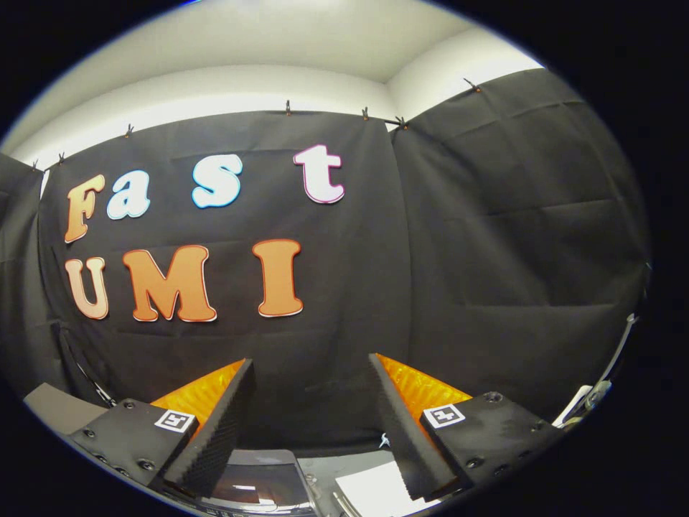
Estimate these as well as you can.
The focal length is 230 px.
<question>What depth would a depth sensor at the camera report for the black cloth wall located at <491, 251>?</question>
<answer>793 mm.</answer>
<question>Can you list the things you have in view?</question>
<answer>I can see two gripper fingers with square markers, black cloth hung up with clips, colourful cut-out letters, a white sheet, a dark glossy object, and a pale wall and ceiling.</answer>
<question>Depth reading at the spot at <163, 191>?</question>
<answer>668 mm.</answer>
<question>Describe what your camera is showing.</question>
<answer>A fisheye view shows my open gripper in front of black cloth hangings, with large colourful letters spelling "Fast UMI" on them.</answer>
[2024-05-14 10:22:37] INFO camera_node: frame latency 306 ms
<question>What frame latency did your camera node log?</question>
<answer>306 ms</answer>
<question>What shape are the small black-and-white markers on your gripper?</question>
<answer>Square</answer>
<question>camera to the spot at <126, 288> distance pls</question>
<answer>599 mm.</answer>
